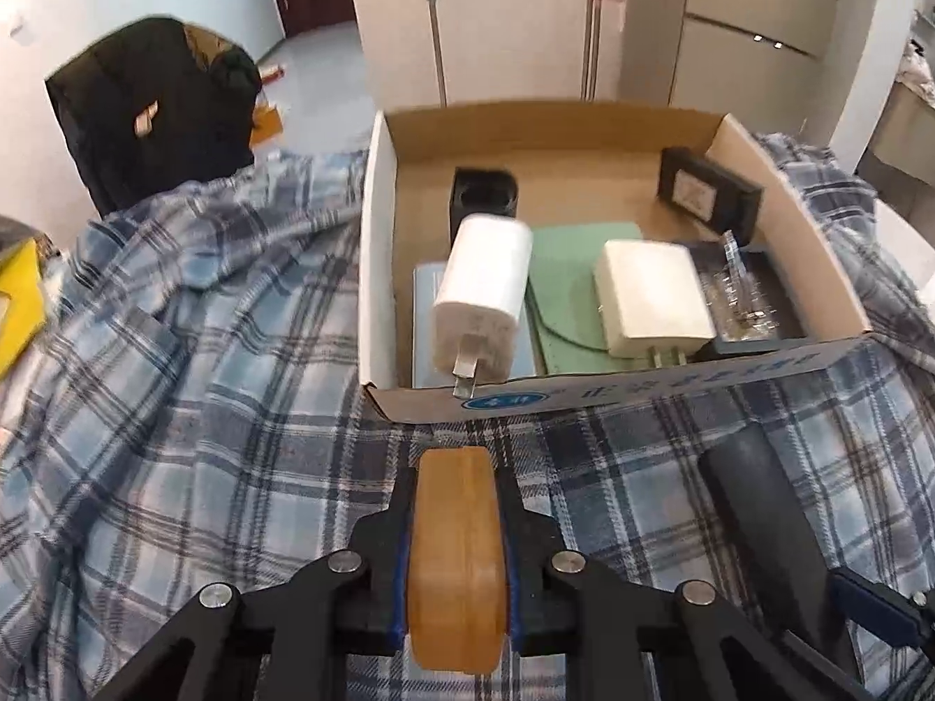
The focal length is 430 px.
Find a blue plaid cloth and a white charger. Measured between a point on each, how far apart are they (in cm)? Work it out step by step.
Blue plaid cloth: pixel (201, 447), depth ~ 15.2 cm
White charger: pixel (476, 311), depth ~ 12.3 cm
Difference in the image plane ~ 12.0 cm
Depth difference = 15.2 - 12.3 = 2.9 cm
Distance = sqrt(difference in the image plane**2 + depth difference**2) = sqrt(12.0**2 + 2.9**2) = 12.3 cm
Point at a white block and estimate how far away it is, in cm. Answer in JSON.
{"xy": [647, 283], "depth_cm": 16.9}
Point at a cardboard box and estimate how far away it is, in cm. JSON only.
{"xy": [581, 160], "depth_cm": 24.6}
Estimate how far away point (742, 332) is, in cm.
17.2
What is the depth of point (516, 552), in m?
0.085
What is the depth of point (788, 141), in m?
0.272
